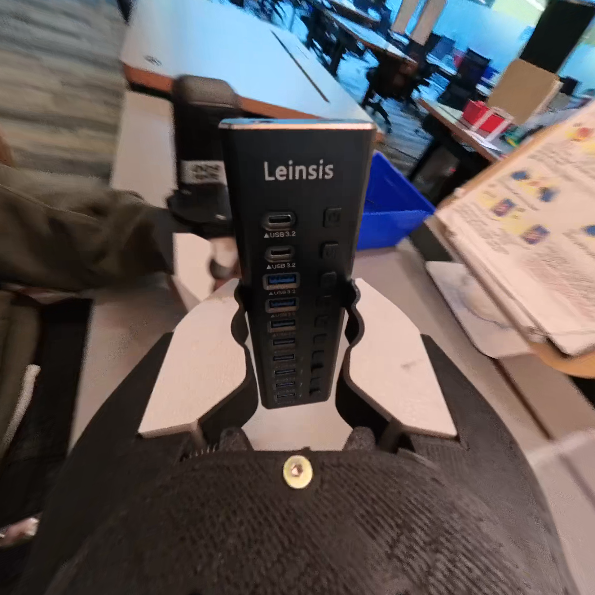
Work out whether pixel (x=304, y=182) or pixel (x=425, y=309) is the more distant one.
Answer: Pixel (x=425, y=309).
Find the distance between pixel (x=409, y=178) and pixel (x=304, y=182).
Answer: 113.0in.
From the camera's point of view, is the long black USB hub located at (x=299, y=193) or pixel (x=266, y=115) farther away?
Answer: Pixel (x=266, y=115).
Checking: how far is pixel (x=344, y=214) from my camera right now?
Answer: 3.7in.
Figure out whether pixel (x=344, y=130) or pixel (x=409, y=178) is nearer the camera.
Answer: Pixel (x=344, y=130).
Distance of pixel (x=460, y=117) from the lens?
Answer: 76.1in.
